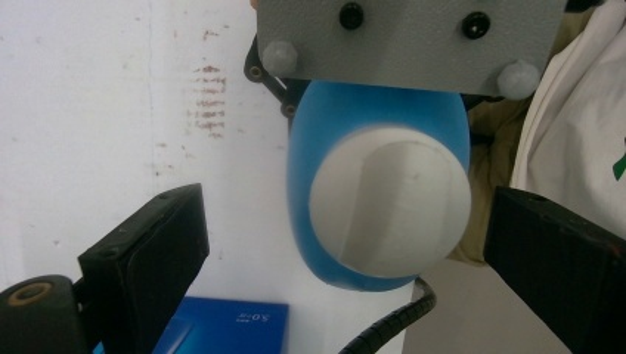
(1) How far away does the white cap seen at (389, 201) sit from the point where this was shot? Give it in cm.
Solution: Maybe 7.0cm.
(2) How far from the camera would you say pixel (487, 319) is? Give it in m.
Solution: Maybe 1.109m.
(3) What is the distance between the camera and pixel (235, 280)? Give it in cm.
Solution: The camera is 36.6cm from pixel (235, 280).
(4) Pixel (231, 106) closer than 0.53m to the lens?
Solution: yes
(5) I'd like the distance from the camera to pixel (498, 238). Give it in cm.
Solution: 8.9cm from the camera.
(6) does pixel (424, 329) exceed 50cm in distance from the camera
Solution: yes
